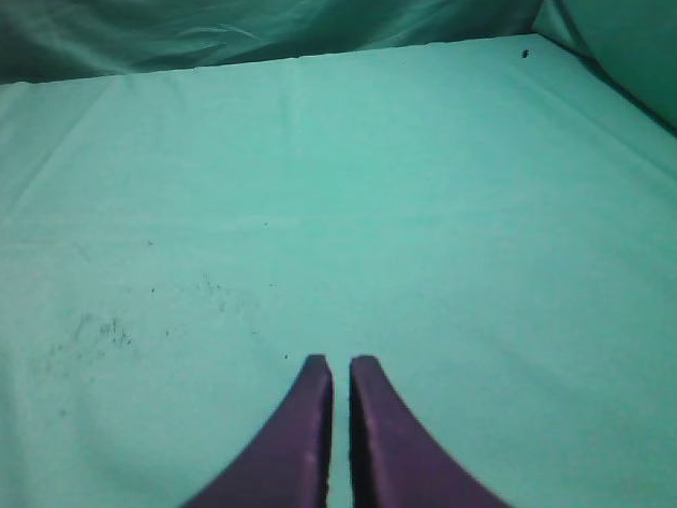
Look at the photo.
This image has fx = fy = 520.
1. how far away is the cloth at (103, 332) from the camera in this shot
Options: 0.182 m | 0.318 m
0.318 m
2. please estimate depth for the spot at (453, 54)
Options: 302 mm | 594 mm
594 mm
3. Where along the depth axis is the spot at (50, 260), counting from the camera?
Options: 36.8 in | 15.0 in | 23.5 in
15.0 in
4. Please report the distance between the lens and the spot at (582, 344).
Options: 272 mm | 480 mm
272 mm
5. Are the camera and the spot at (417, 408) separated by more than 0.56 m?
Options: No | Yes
No
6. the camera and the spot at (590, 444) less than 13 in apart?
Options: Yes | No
Yes
